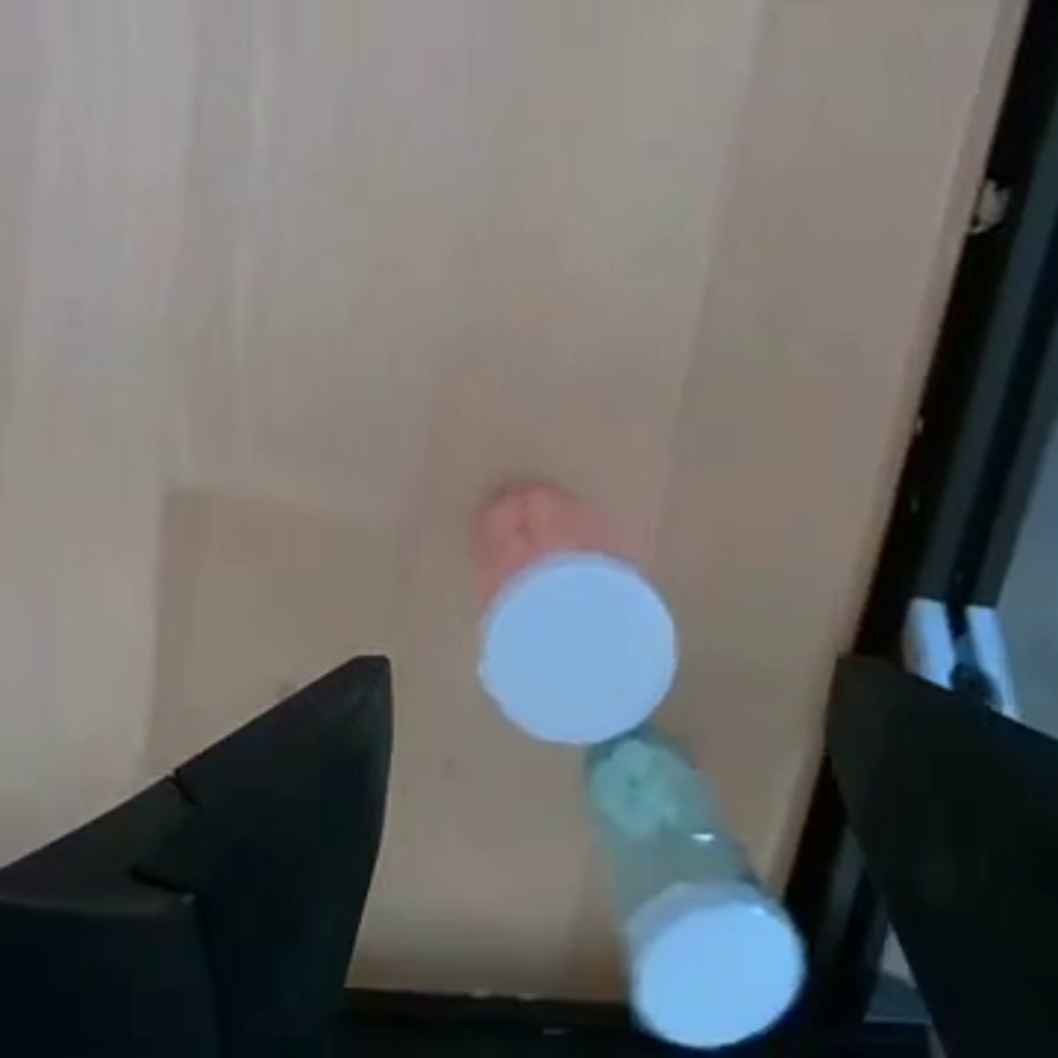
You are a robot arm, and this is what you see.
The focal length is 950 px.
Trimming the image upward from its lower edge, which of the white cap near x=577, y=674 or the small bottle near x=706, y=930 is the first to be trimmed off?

the small bottle

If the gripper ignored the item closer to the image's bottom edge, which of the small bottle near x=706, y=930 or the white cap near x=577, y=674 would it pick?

the white cap

